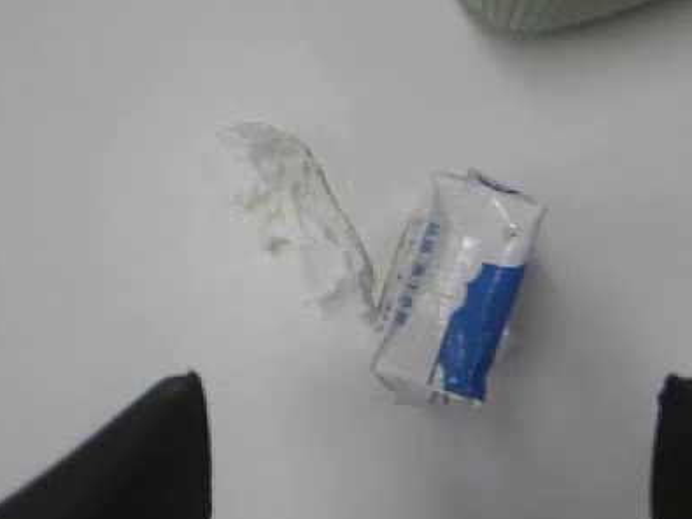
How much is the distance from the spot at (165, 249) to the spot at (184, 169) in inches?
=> 1.4 inches.
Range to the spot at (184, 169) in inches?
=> 14.8 inches.
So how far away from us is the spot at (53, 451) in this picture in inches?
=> 14.5 inches.
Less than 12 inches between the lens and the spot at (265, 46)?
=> Nope.
